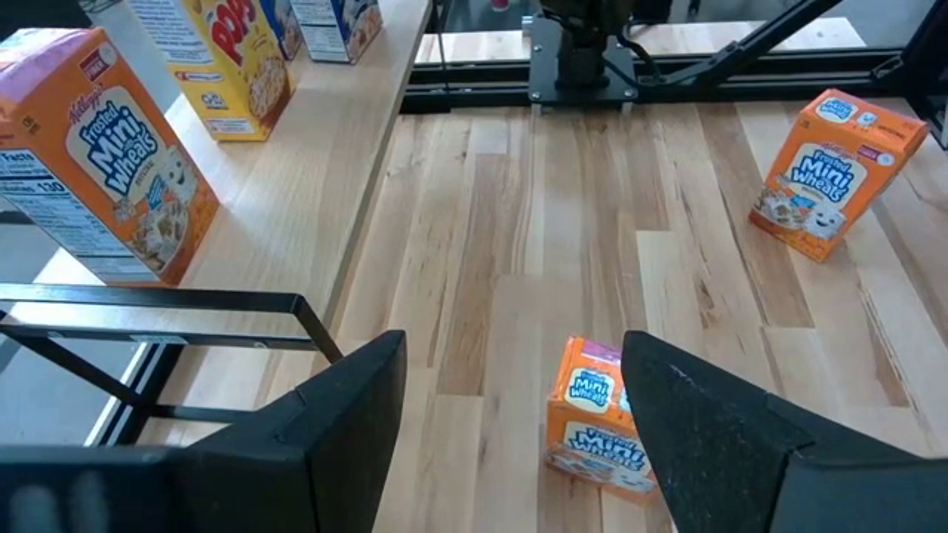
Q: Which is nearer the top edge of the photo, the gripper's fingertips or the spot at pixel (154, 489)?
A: The gripper's fingertips
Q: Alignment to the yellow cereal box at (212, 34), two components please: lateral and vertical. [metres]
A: left: 0.177, up: 0.093
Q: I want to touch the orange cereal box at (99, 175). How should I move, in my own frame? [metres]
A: left: 0.191, up: 0.021, forward: 0.132
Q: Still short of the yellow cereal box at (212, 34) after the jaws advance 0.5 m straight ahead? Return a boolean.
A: False
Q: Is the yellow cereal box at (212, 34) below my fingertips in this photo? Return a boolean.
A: False
